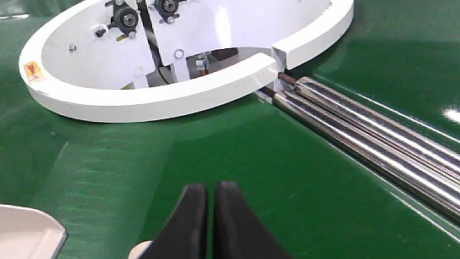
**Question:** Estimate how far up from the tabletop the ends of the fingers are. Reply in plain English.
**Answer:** I'd estimate 24.6 cm.

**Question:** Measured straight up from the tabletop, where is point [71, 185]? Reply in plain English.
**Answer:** Its height is 0.0 cm.

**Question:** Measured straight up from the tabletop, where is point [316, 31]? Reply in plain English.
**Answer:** Its height is 4.1 cm.

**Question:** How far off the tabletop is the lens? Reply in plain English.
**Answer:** The camera is at 33.9 cm.

